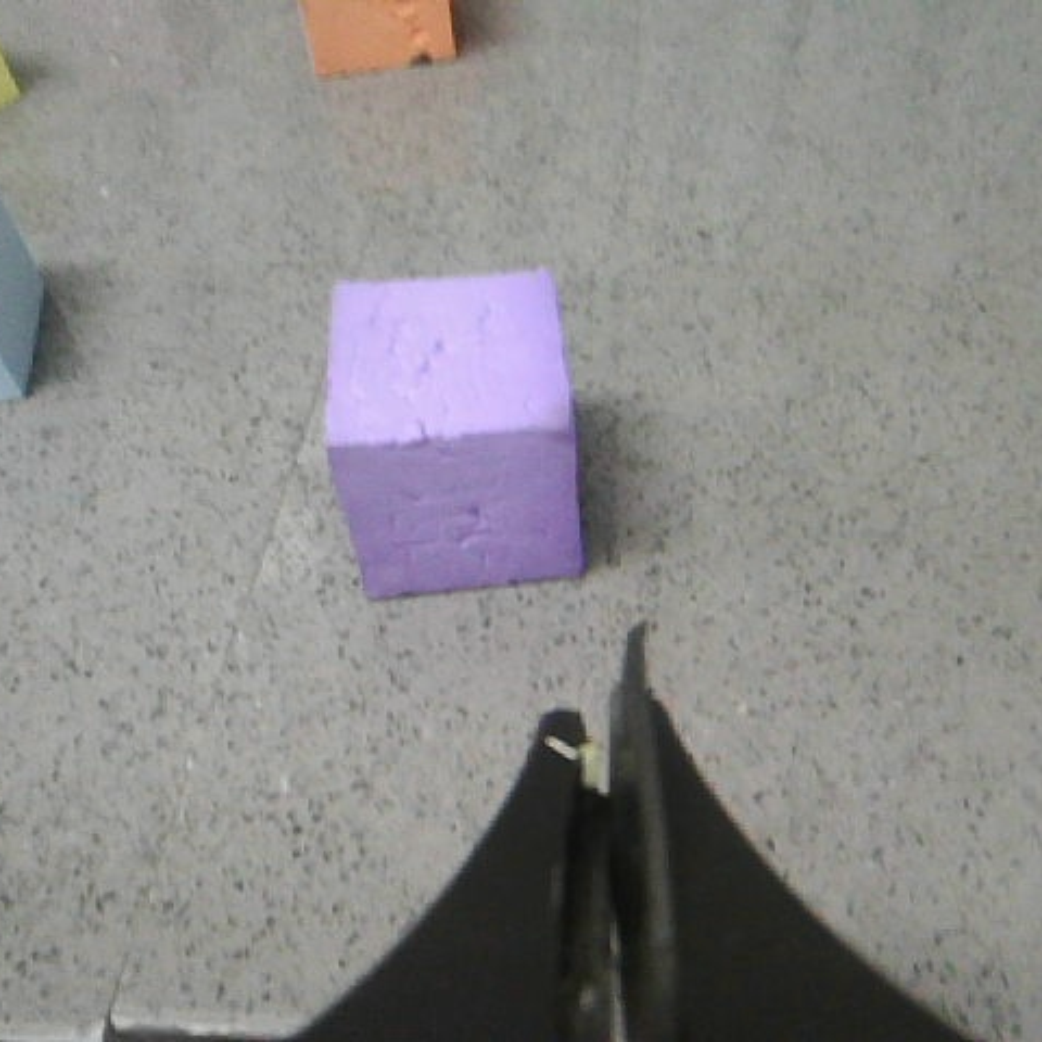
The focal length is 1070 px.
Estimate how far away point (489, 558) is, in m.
0.281
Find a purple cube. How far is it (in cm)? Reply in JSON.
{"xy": [450, 402], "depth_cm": 25.4}
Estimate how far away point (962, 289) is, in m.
0.369
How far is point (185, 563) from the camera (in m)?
0.299
